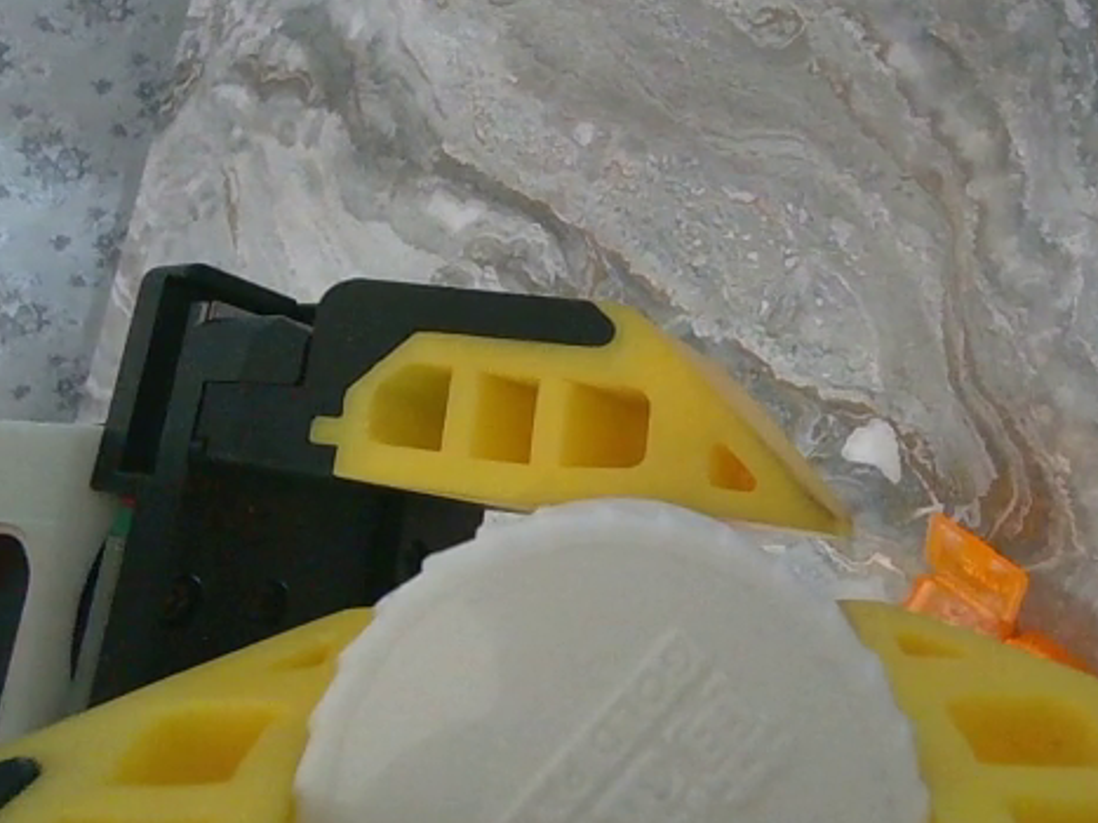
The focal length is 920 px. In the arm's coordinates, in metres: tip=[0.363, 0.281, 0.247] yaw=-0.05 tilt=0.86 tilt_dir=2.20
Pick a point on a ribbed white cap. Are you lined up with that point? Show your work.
Ribbed white cap: at (621, 706)
Going straight down, the gripper lands at: (1054, 532)
Error right in the image ~ 0.023 m (as if seen from straight overhead; perspective puts the point's pixel left of the landing spot)
Error up in the image ~ 0.004 m
Image right, in the arm's axes = (cos(yaw), sin(yaw)) = (cos(-0.05), sin(-0.05)) = (0.999, -0.050)
Image up, in the arm's axes = (-sin(yaw), cos(yaw)) = (0.050, 0.999)
Move = error right * image right + error up * image up = 0.023 * (0.999, -0.050) + 0.004 * (0.050, 0.999) = (0.023, 0.003) m
Goal = tip + move = (0.363, 0.281) + (0.023, 0.003) = (0.386, 0.284) m
Length of the move = sqrt(0.023**2 + 0.003**2) = 0.023 m
Lined up (within 0.02 m)? 0.023 >= 0.02, so no
